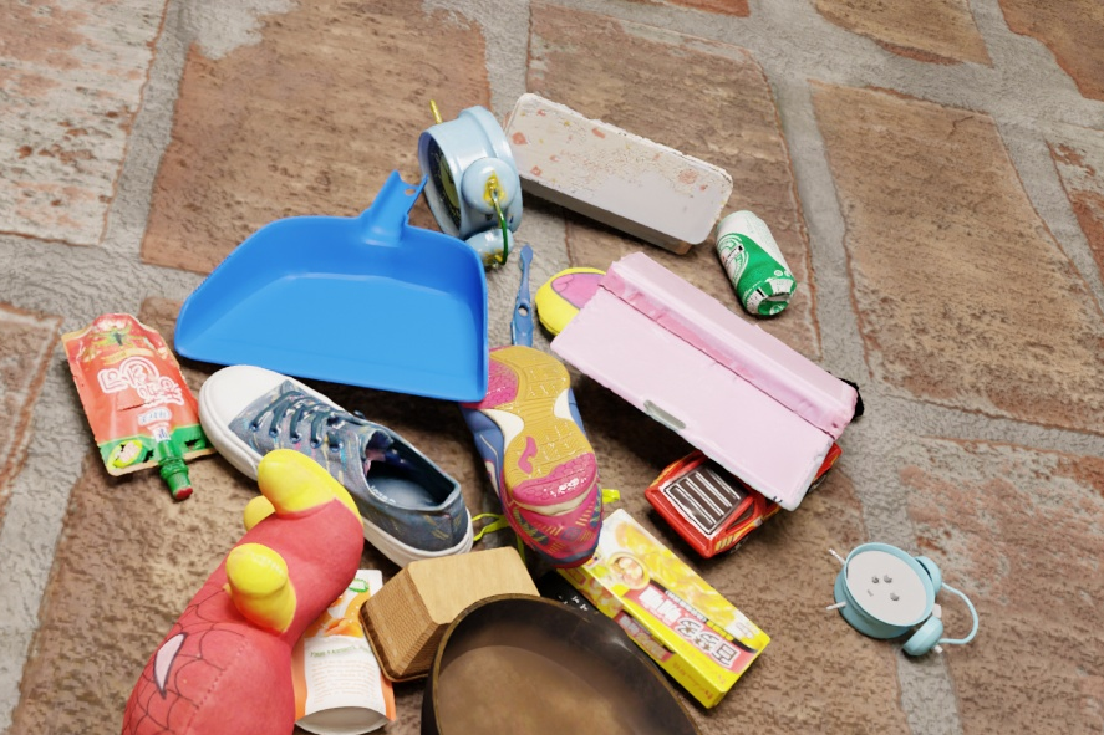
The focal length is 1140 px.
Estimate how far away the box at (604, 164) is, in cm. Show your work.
Opposite edges: (504, 128), (721, 215)
True size ≈ 22.2 cm
Apparent size = sqrt((721 - 504)^2 + (215 - 128)^2) = 234 px
Depth = focal length * true size / apparent size = 1140 * 22.2 / 234 = 108.2 cm
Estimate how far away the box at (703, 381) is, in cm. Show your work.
Opposite edges: (590, 299), (828, 453)
True size ≈ 23.1 cm
Apparent size = sqrt((828 - 590)^2 + (453 - 299)^2) = 283 px
Depth = focal length * true size / apparent size = 1140 * 23.1 / 283 = 93.1 cm
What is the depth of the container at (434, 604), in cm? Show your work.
Opposite edges: (374, 650), (514, 549)
True size ≈ 11.8 cm
Apparent size = sqrt((514 - 374)^2 + (650 - 549)^2) = 173 px
Depth = focal length * true size / apparent size = 1140 * 11.8 / 173 = 77.8 cm
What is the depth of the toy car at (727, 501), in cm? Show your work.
Opposite edges: (697, 553), (838, 446)
True size ≈ 14.4 cm
Apparent size = sqrt((838 - 697)^2 + (553 - 446)^2) = 177 px
Depth = focal length * true size / apparent size = 1140 * 14.4 / 177 = 92.7 cm
